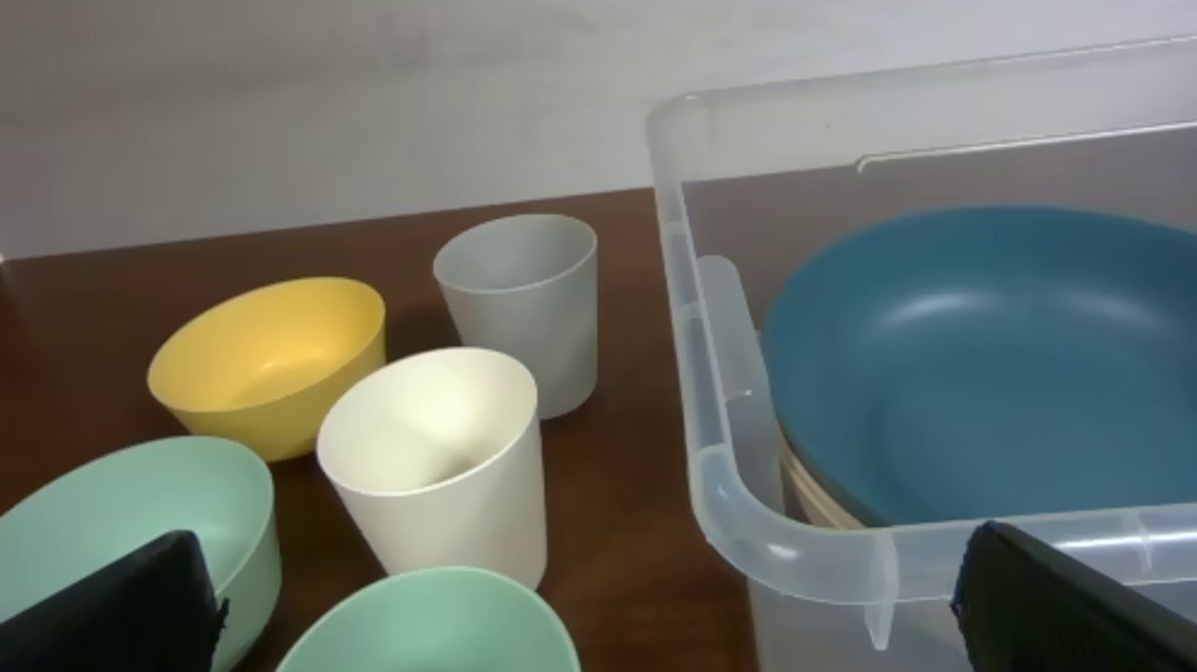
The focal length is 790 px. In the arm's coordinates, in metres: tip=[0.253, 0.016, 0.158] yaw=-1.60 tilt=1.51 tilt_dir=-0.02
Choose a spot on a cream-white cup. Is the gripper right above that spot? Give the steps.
Cream-white cup: pixel (429, 434)
Spot straight below the gripper: below the picture
Offset right in the picture ≈ -0.080 m
Offset up in the picture ≈ 0.176 m
Picture right, in the arm's axes = (cos(yaw), sin(yaw)) = (cos(-1.60), sin(-1.60)) = (-0.029, -1.000)
Picture up, in the arm's axes = (-sin(yaw), cos(yaw)) = (1.000, -0.029)
Move = offset right · picture right + offset up · picture up = -0.080 · (-0.029, -1.000) + 0.176 · (1.000, -0.029) = (0.178, 0.075) m
Target = tip + move = (0.253, 0.016) + (0.178, 0.075) = (0.431, 0.091) m
Distance to move = √(0.178² + 0.075²) = 0.193 m
Lined up (within 0.02 m)? 0.193 ≥ 0.02, so no
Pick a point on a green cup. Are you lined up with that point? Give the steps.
Green cup: pixel (439, 651)
Spot straight below the gripper: below the picture
Offset right in the picture ≈ -0.056 m
Offset up in the picture ≈ 0.072 m
Picture right, in the arm's axes = (cos(yaw), sin(yaw)) = (cos(-1.60), sin(-1.60)) = (-0.029, -1.000)
Picture up, in the arm's axes = (-sin(yaw), cos(yaw)) = (1.000, -0.029)
Move = offset right · picture right + offset up · picture up = -0.056 · (-0.029, -1.000) + 0.072 · (1.000, -0.029) = (0.074, 0.054) m
Target = tip + move = (0.253, 0.016) + (0.074, 0.054) = (0.327, 0.070) m
Distance to move = √(0.074² + 0.054²) = 0.092 m
Lined up (within 0.02 m)? 0.092 ≥ 0.02, so no
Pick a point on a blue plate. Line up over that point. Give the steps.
Blue plate: pixel (1039, 360)
Spot straight below the gripper: below the picture
Offset right in the picture ≈ 0.173 m
Offset up in the picture ≈ 0.205 m
Picture right, in the arm's axes = (cos(yaw), sin(yaw)) = (cos(-1.60), sin(-1.60)) = (-0.029, -1.000)
Picture up, in the arm's axes = (-sin(yaw), cos(yaw)) = (1.000, -0.029)
Move = offset right · picture right + offset up · picture up = 0.173 · (-0.029, -1.000) + 0.205 · (1.000, -0.029) = (0.200, -0.179) m
Target = tip + move = (0.253, 0.016) + (0.200, -0.179) = (0.453, -0.163) m
Distance to move = √(0.200² + (-0.179)²) = 0.268 m
Already lined up (within 0.02 m)? 0.268 ≥ 0.02, so no
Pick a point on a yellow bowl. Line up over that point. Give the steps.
Yellow bowl: pixel (251, 372)
Spot straight below the gripper: below the picture
Offset right in the picture ≈ -0.218 m
Offset up in the picture ≈ 0.299 m
Picture right, in the arm's axes = (cos(yaw), sin(yaw)) = (cos(-1.60), sin(-1.60)) = (-0.029, -1.000)
Picture up, in the arm's axes = (-sin(yaw), cos(yaw)) = (1.000, -0.029)
Move = offset right · picture right + offset up · picture up = -0.218 · (-0.029, -1.000) + 0.299 · (1.000, -0.029) = (0.305, 0.209) m
Target = tip + move = (0.253, 0.016) + (0.305, 0.209) = (0.558, 0.225) m
Distance to move = √(0.305² + 0.209²) = 0.370 m
Already lined up (within 0.02 m)? 0.370 ≥ 0.02, so no
